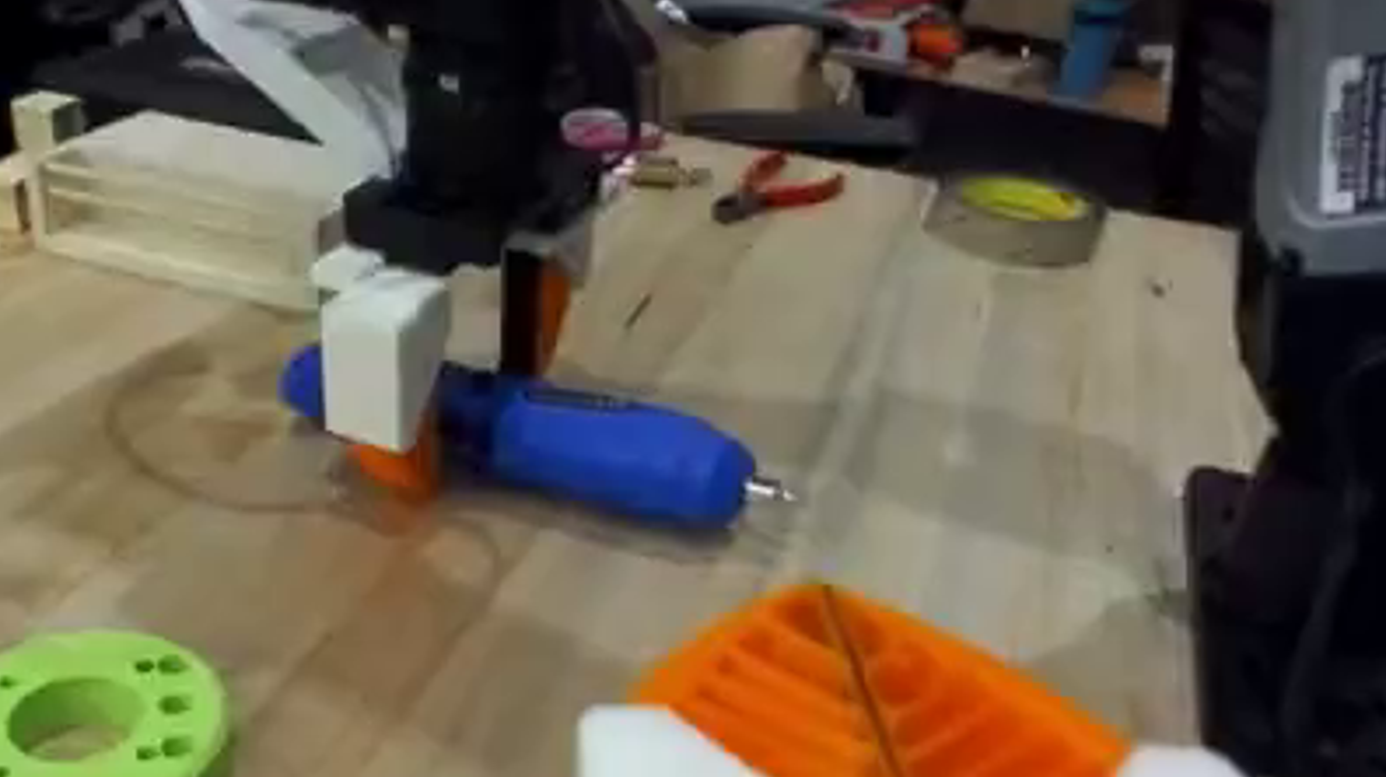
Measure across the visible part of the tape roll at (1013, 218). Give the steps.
Actual size ≈ 10.4 cm
Edge pixels: (931, 206), (1101, 235)
Size in pixels = √((1101 - 931)² + (235 - 206)²) = 172 px
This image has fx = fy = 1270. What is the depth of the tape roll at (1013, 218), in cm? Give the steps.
Depth = focal length · actual size / size in pixels = 1270 · 10.4 / 172 = 76.8 cm
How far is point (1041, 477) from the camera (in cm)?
57.0
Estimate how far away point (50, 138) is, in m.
0.758
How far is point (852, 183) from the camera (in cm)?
90.9
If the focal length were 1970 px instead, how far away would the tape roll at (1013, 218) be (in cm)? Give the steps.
Depth = focal length · actual size / size in pixels = 1970 · 10.4 / 172 = 119.1 cm
